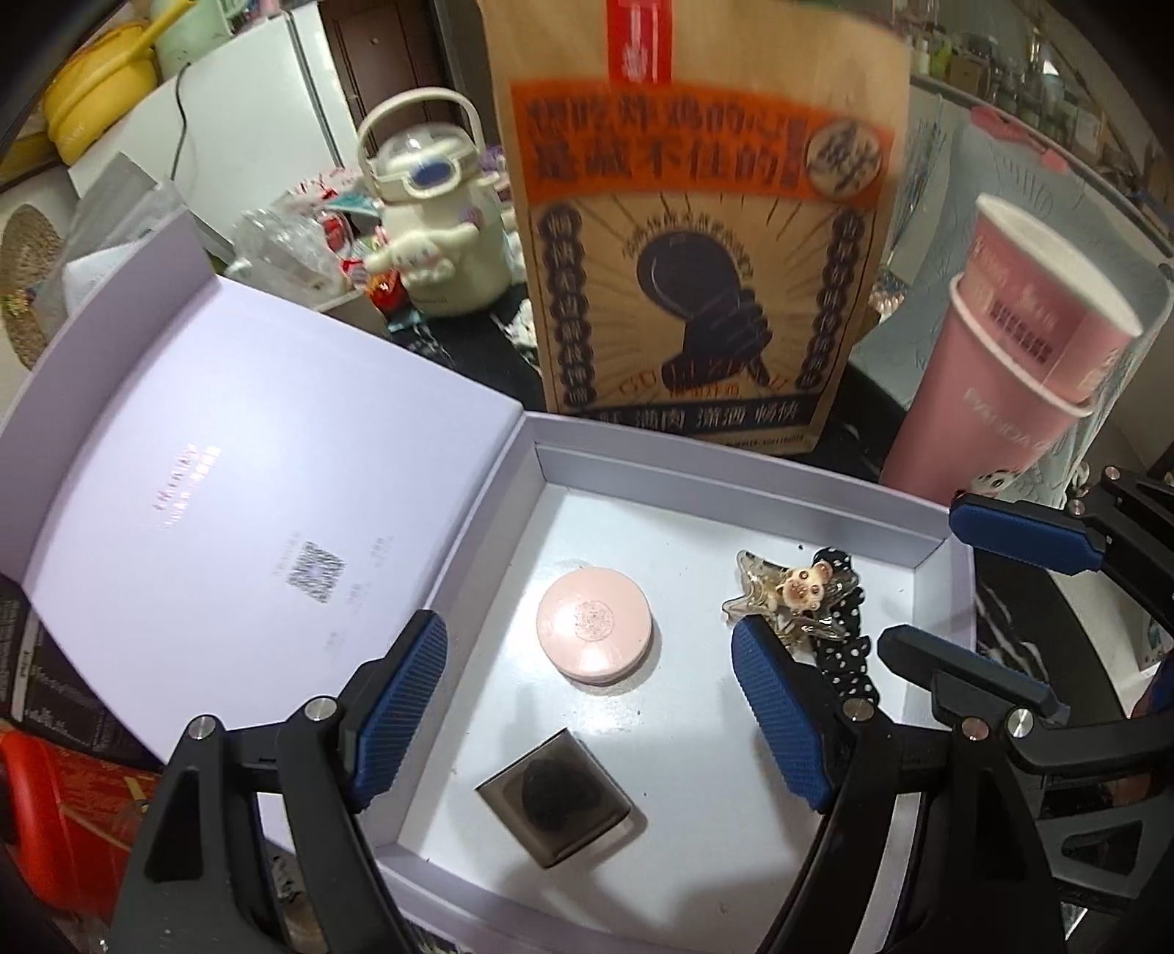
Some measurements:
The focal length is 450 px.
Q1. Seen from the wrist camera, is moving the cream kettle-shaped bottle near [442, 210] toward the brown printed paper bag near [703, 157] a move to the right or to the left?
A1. Right.

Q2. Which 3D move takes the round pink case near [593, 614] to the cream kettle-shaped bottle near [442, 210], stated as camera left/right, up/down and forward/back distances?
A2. Left 10.4 centimeters / up 25.1 centimeters / forward 7.1 centimeters.

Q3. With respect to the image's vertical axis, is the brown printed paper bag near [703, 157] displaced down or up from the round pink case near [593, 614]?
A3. Up.

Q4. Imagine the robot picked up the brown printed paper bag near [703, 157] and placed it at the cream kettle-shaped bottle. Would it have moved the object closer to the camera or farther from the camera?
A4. Farther.

